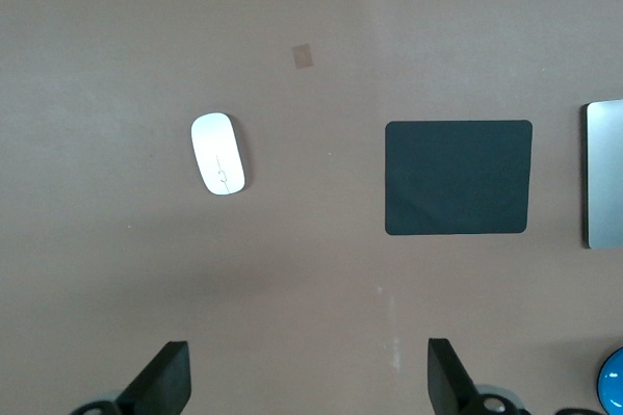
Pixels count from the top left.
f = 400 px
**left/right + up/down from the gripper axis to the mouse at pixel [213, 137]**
159 millimetres left and 106 millimetres up

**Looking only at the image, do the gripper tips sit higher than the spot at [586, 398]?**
yes

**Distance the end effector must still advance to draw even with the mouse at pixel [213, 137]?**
about 400 millimetres

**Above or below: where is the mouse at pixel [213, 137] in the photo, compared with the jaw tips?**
above

